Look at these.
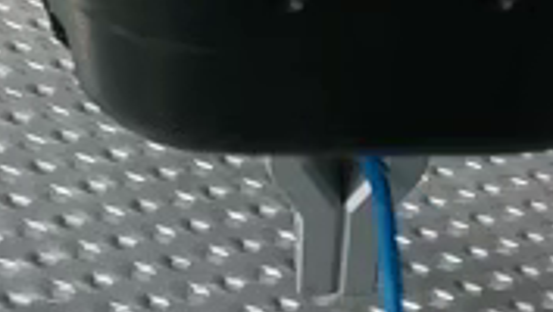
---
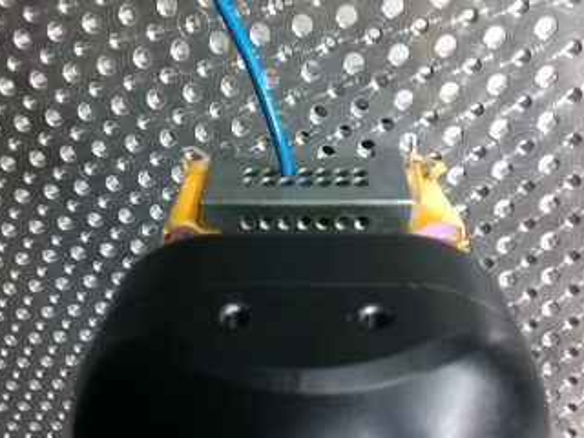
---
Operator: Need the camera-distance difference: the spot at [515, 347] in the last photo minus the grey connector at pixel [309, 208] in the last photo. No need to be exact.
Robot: -36 mm
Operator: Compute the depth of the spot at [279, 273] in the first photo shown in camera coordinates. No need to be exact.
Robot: 334 mm
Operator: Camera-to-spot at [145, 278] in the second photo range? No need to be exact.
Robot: 88 mm
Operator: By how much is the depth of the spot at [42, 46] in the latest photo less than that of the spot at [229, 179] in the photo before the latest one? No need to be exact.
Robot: 91 mm
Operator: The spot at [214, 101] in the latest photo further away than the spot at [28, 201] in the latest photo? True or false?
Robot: false
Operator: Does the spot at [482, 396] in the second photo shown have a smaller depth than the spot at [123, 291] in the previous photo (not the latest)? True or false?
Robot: true
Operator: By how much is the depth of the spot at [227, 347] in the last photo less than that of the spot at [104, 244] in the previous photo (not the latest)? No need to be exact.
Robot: 252 mm
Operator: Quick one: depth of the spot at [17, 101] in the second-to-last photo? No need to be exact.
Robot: 371 mm
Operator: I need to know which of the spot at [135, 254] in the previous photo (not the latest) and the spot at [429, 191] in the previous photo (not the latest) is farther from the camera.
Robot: the spot at [429, 191] in the previous photo (not the latest)
